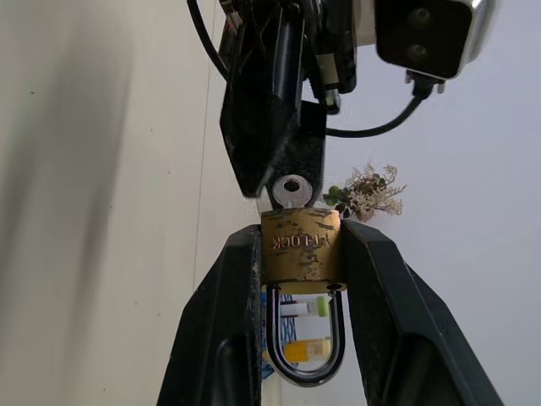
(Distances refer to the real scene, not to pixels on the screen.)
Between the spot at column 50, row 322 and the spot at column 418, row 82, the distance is 9.2 in.
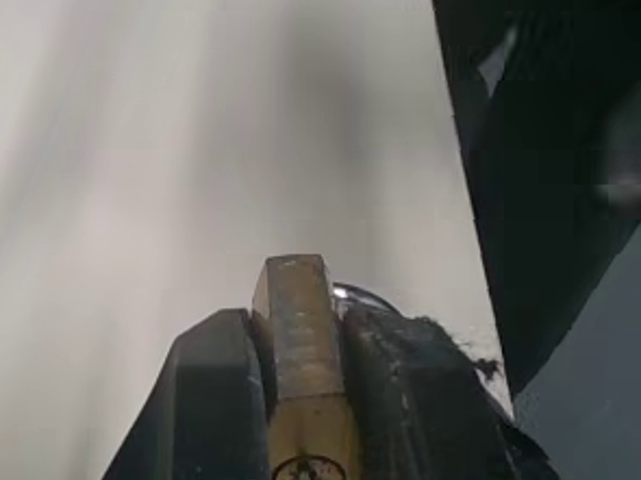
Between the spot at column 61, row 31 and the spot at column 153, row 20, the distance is 1.6 in.
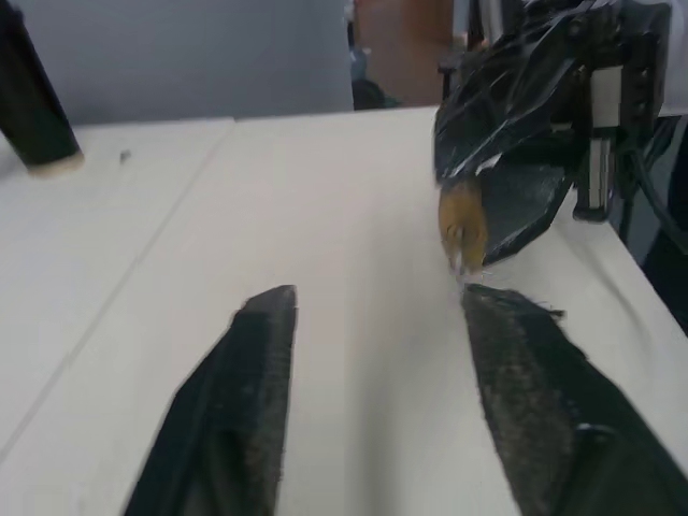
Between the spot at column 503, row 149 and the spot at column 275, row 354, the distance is 3.0 in.
